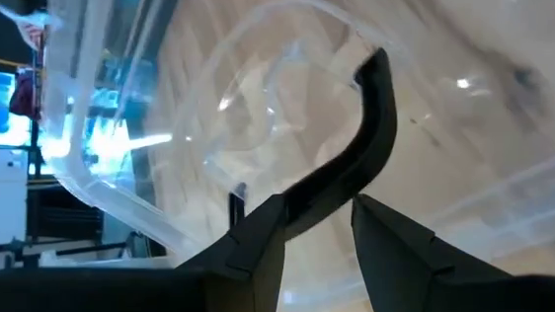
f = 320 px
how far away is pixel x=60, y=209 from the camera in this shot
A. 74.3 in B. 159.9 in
B
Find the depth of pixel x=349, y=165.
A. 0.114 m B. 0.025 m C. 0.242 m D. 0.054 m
A
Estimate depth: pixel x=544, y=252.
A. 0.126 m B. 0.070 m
A
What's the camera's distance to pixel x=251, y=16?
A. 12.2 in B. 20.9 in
A
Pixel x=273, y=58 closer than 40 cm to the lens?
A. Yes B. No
A
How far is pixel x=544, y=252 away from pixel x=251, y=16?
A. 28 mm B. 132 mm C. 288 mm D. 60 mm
C
